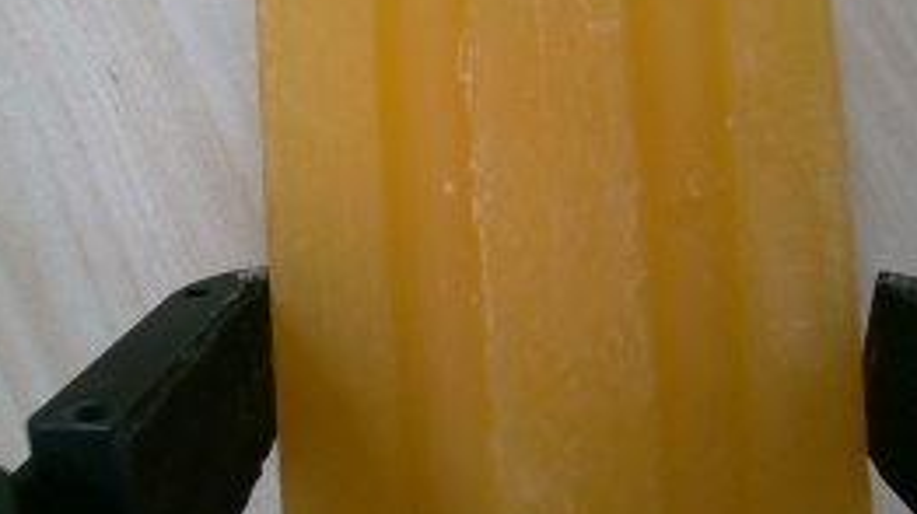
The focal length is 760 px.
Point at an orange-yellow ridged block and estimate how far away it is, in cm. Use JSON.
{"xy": [568, 312], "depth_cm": 7.7}
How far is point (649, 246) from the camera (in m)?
0.079
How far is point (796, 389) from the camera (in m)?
0.079
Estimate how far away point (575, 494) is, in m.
0.077
